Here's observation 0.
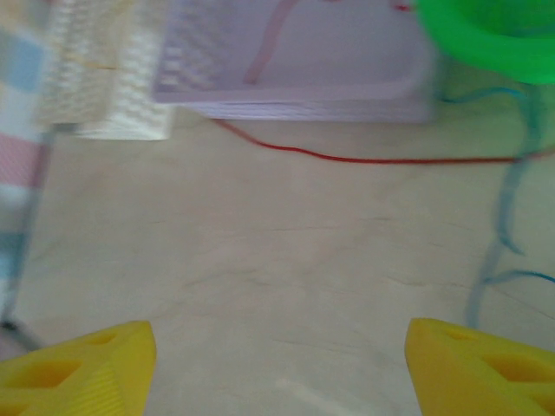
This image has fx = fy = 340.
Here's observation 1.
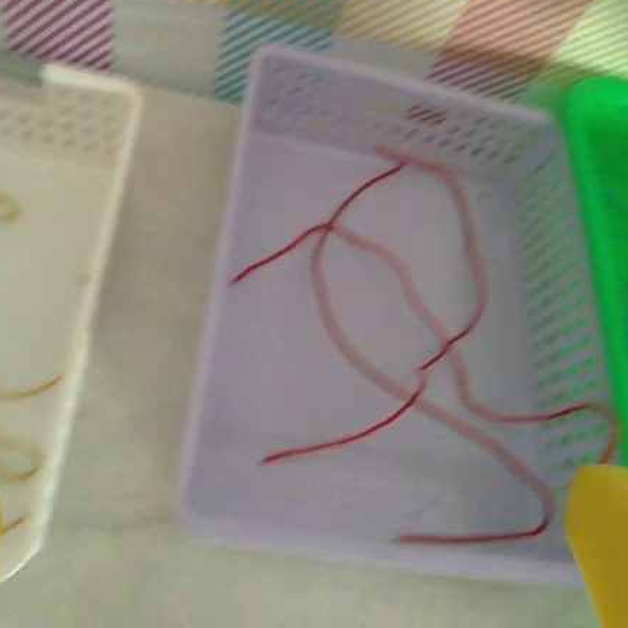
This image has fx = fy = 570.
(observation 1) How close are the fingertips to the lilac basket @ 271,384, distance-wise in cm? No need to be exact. 29 cm
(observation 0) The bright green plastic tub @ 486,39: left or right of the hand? right
